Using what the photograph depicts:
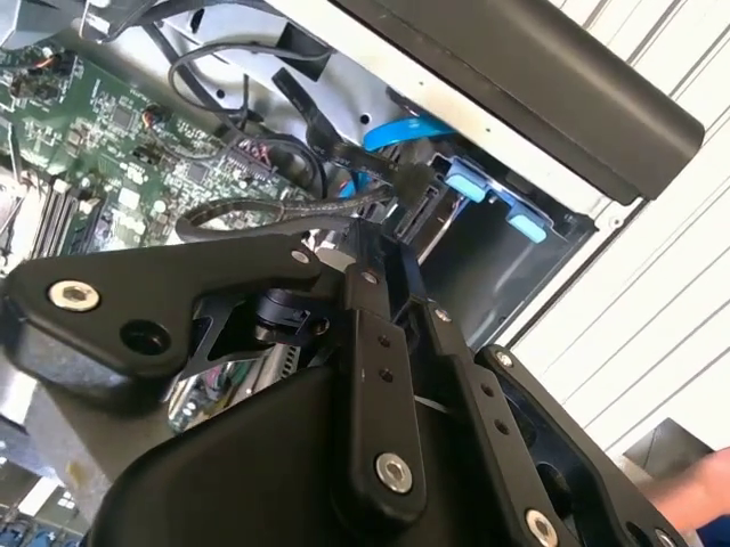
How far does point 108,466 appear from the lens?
6.1 cm

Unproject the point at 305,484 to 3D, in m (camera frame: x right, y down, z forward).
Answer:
(-0.009, 0.031, 0.066)

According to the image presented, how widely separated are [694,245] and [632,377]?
0.431 feet

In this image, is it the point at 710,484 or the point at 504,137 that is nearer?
the point at 504,137

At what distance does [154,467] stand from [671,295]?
41.5 centimetres

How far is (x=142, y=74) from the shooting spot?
11.99 inches

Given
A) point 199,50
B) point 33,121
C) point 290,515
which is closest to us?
point 290,515

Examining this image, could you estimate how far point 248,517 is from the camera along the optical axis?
0.06 metres

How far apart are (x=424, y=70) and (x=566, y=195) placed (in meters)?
0.07

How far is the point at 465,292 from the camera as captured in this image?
0.830 ft

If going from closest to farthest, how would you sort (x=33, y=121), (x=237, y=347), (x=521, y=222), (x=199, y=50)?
(x=237, y=347) < (x=521, y=222) < (x=199, y=50) < (x=33, y=121)

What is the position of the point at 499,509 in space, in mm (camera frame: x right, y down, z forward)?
(20, 36, 68)

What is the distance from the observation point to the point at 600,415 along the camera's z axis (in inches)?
16.80

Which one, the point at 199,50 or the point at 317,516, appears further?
the point at 199,50

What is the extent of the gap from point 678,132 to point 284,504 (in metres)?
0.17

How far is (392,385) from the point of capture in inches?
3.25

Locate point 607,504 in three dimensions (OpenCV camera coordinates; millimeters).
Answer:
(45, 43, 83)

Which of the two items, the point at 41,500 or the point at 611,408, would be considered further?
the point at 611,408

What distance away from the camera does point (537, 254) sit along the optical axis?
20.7cm

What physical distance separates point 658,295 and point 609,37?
206 mm

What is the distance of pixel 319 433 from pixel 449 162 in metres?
0.13

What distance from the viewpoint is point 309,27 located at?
144mm

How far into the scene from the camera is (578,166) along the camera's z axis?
16.0cm
